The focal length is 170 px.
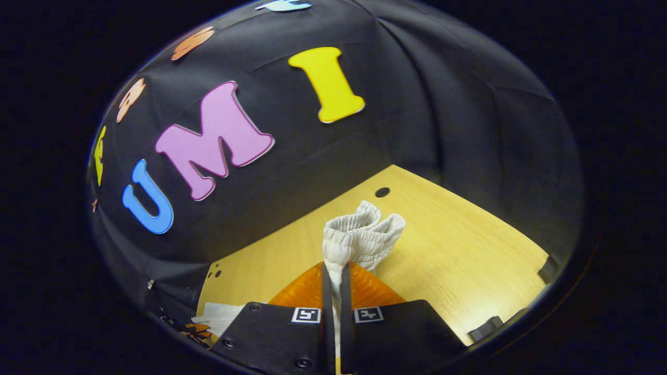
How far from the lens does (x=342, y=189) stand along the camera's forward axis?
47.0 cm
